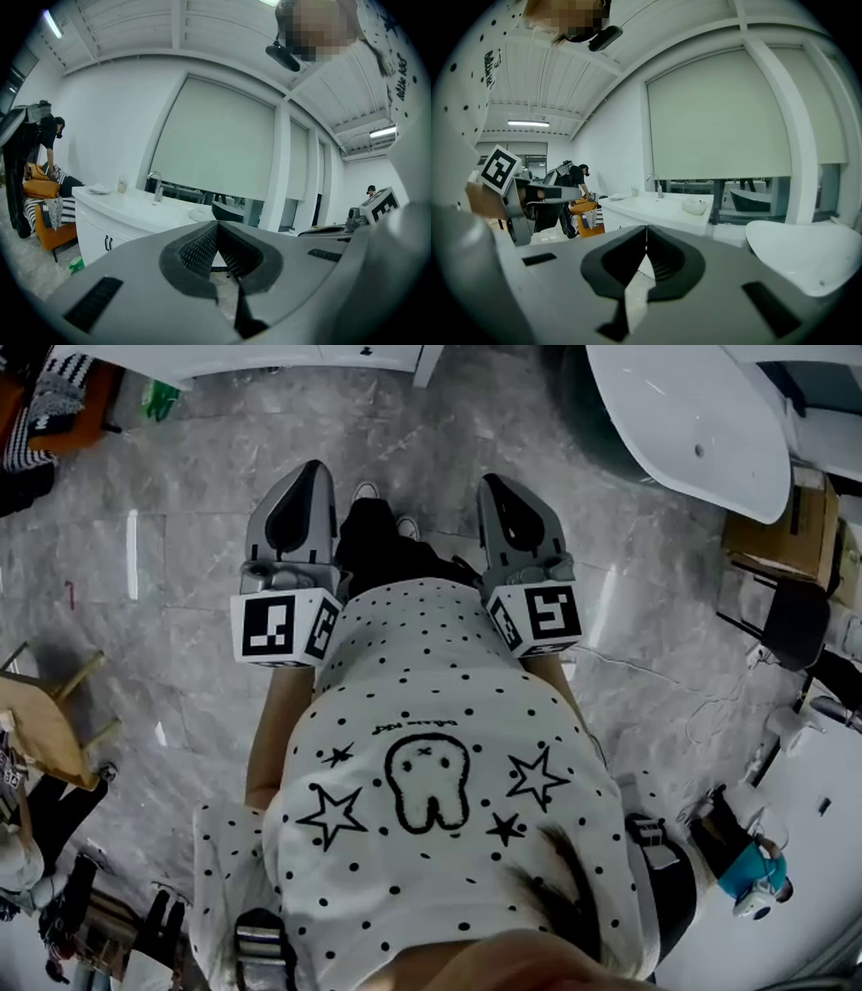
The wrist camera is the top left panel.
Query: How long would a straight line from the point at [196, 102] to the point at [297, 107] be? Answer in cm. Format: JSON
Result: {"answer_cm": 178.6}
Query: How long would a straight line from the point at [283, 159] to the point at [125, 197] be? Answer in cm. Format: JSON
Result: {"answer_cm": 174.7}
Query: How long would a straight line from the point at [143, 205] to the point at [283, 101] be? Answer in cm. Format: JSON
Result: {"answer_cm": 225.2}
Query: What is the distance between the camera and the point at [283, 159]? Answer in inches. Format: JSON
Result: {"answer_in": 47.9}
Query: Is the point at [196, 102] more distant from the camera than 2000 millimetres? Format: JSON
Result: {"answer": false}
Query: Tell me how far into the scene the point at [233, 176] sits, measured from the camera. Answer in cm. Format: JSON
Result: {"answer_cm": 119.3}
